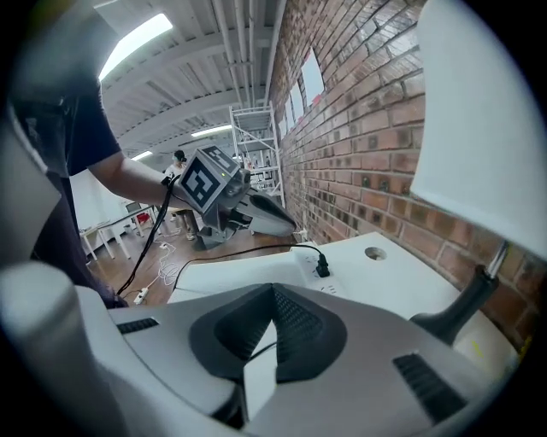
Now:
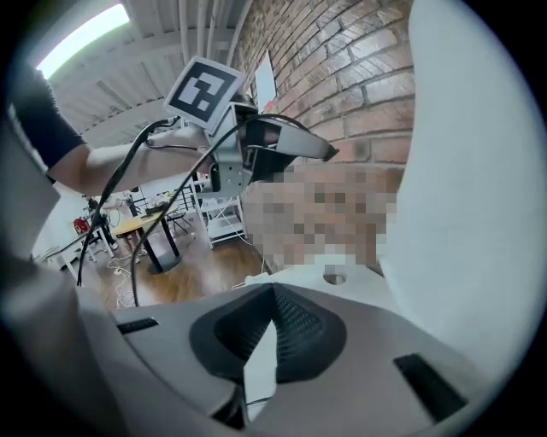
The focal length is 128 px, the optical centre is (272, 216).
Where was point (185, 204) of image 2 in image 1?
hidden
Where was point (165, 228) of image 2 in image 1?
hidden
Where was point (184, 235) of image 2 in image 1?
hidden
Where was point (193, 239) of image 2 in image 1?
hidden
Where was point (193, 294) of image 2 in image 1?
hidden
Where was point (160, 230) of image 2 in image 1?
hidden
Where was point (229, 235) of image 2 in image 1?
hidden
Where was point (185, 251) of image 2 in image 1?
hidden
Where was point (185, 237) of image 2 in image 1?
hidden
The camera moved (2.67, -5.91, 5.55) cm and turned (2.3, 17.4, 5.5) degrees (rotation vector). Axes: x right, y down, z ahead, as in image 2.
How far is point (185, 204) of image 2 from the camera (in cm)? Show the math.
Match in image 1: hidden, so can't triangulate
Estimated depth ≈ 395.5 cm
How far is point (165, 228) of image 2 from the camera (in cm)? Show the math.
Match in image 1: hidden, so can't triangulate
Estimated depth ≈ 153.5 cm
